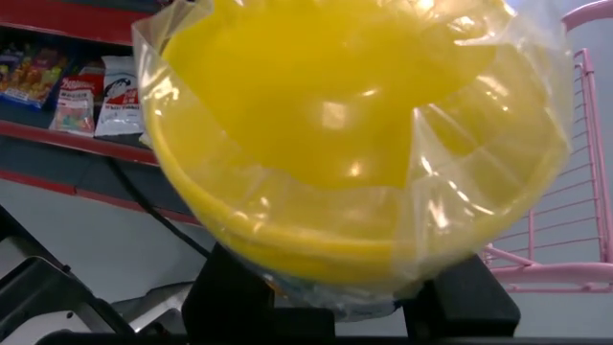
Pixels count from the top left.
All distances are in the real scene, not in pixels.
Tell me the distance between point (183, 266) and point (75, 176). approximately 1.9 feet
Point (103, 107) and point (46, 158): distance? approximately 2.4 feet
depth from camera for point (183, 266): approximately 3.9 feet
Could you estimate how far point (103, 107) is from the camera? approximately 2.7 feet
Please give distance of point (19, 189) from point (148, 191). approximately 2.1 feet
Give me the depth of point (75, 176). approximately 4.1 feet
